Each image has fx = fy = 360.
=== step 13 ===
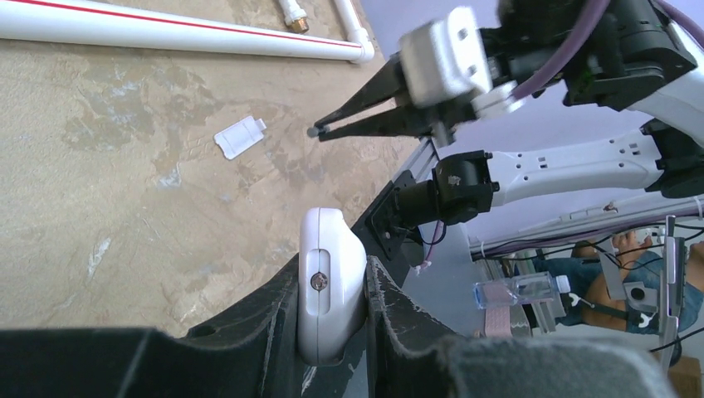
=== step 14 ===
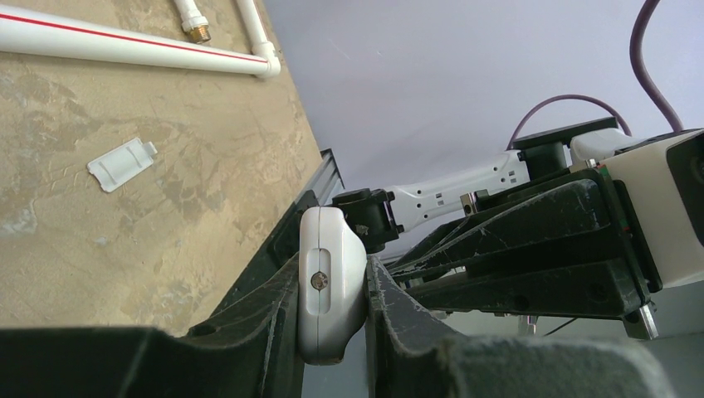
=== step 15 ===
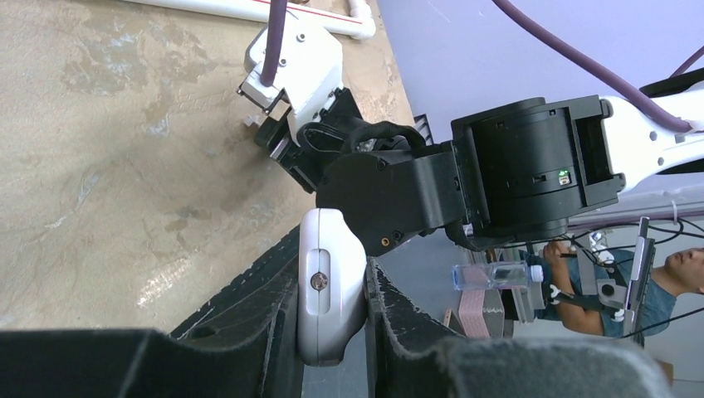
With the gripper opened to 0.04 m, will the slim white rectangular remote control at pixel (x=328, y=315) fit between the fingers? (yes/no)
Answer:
Yes.
